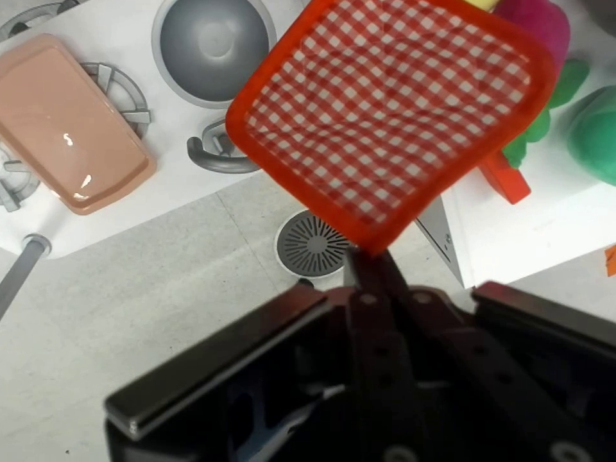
depth reading for the surface at (x=341, y=261)	1.320 meters
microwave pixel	no microwave in this image
grey round sink bowl position in the image	(x=213, y=70)
